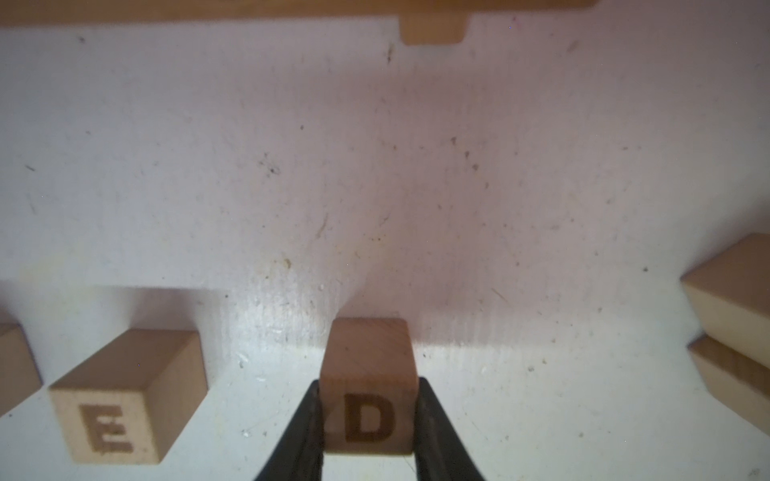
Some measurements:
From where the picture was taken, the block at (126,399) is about 8.6 centimeters away.
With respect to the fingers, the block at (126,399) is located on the left.
